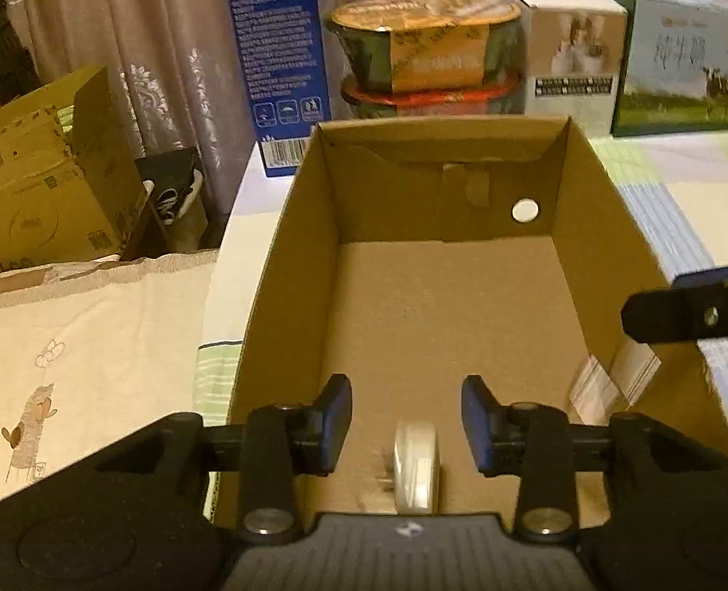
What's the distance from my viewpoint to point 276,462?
8.0 centimeters.
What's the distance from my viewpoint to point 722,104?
50.5 centimeters.
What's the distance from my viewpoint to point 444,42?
42.2 centimeters.
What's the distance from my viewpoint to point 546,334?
35.4 centimeters.
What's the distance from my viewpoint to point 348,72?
48.1 centimeters.
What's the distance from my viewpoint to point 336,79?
47.4 centimeters.
